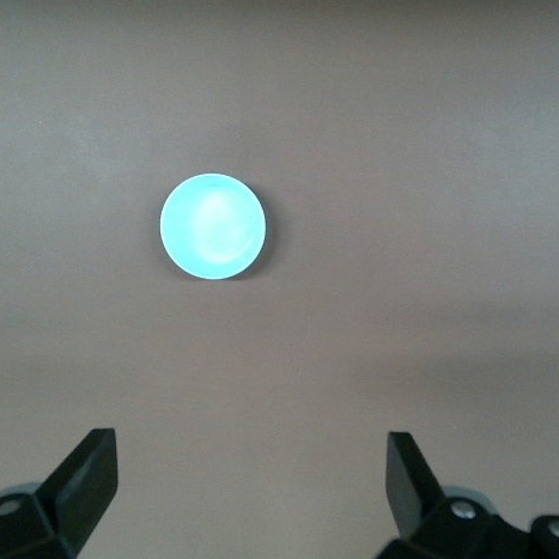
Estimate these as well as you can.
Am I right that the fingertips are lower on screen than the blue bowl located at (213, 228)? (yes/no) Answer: Yes
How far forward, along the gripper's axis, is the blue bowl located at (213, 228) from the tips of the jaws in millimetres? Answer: 415 mm
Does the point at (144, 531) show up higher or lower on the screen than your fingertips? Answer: Lower
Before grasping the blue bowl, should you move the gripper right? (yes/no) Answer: No
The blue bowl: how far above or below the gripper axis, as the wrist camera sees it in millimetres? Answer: Up by 68 mm
